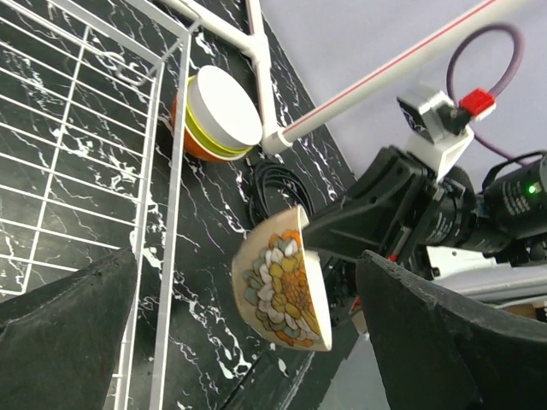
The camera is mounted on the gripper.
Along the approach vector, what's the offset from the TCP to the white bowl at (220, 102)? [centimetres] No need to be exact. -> 29 centimetres.
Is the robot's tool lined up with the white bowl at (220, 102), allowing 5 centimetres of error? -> No.
